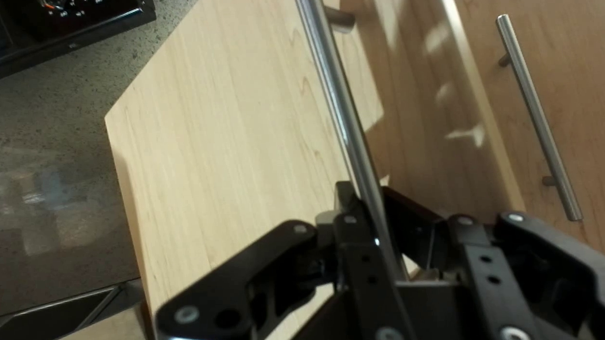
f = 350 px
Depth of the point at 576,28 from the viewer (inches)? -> 13.8 in
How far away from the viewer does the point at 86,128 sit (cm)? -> 76.3 cm
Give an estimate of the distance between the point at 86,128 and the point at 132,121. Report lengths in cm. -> 44.4 cm
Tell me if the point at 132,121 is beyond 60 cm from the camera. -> No
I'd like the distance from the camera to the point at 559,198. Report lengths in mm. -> 347 mm
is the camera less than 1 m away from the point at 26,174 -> Yes
